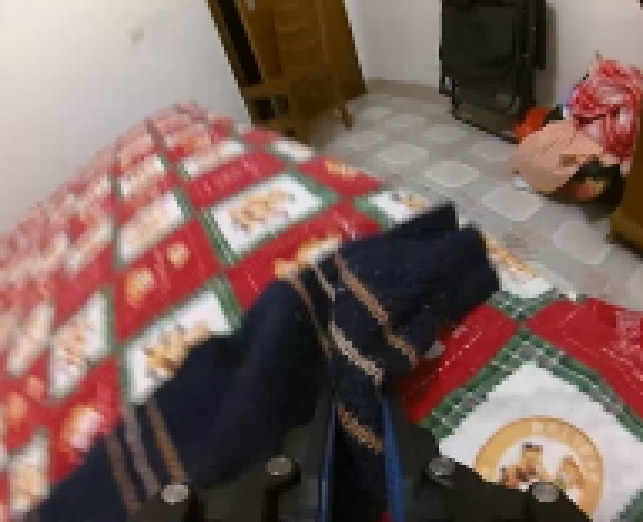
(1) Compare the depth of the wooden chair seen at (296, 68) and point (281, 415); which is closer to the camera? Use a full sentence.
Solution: The nearer to the camera, of the wooden chair seen at (296, 68) and point (281, 415), is point (281, 415).
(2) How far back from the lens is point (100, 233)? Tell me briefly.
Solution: Point (100, 233) is at a depth of 0.366 m.
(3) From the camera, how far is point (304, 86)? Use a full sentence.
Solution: The distance between the camera and point (304, 86) comes out to 1.912 m.
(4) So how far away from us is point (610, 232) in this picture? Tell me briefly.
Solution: Point (610, 232) lies at roughly 0.821 m from the camera.
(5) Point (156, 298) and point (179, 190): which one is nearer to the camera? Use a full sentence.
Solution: Comparing how far point (156, 298) and point (179, 190) are from the camera, the nearer is point (156, 298).
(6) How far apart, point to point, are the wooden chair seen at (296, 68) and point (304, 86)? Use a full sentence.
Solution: Between the wooden chair seen at (296, 68) and point (304, 86), the distance is 0.180 m.
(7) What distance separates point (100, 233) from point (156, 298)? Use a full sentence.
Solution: Point (156, 298) lies at a distance from point (100, 233) of about 0.223 m.
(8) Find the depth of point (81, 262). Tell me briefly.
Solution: Along the camera's viewing axis, point (81, 262) is 0.334 m out.
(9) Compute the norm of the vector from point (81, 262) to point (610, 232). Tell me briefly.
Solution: The distance from point (81, 262) to point (610, 232) is 1.323 m.
